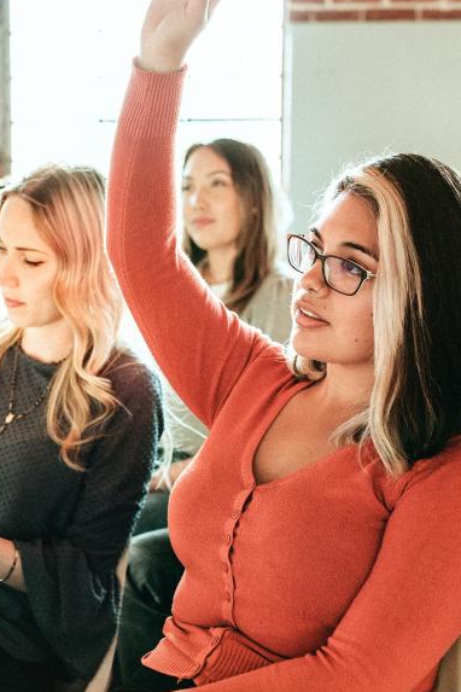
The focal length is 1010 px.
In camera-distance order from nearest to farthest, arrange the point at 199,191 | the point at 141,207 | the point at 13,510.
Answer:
the point at 141,207
the point at 13,510
the point at 199,191

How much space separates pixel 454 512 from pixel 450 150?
3.18 metres

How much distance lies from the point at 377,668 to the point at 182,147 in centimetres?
260

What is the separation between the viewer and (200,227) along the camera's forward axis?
3.05 metres

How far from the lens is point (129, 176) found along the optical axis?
1.39m

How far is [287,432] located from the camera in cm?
141

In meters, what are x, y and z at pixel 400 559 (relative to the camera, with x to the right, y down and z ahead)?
(0.20, 0.25, 1.18)

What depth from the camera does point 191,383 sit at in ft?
4.90

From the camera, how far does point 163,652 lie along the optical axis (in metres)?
1.38

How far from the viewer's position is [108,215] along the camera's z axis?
1421 mm

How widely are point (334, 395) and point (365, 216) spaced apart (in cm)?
26

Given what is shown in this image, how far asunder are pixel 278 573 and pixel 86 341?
656 mm

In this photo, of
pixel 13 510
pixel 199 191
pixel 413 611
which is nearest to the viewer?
pixel 413 611

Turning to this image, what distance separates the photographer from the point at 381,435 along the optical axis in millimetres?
1246

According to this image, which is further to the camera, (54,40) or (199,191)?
(54,40)

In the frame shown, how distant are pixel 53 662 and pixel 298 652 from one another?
57 cm

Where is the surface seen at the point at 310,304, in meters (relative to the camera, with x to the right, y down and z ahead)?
(0.11, -0.06, 1.37)

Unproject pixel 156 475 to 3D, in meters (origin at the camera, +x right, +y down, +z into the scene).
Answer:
(-0.19, 0.34, 2.65)

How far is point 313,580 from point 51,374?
0.71 m

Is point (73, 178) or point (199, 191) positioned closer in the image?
point (73, 178)

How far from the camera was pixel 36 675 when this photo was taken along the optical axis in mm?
1661

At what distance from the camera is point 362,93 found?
415cm

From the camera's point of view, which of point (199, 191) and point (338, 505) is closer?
point (338, 505)
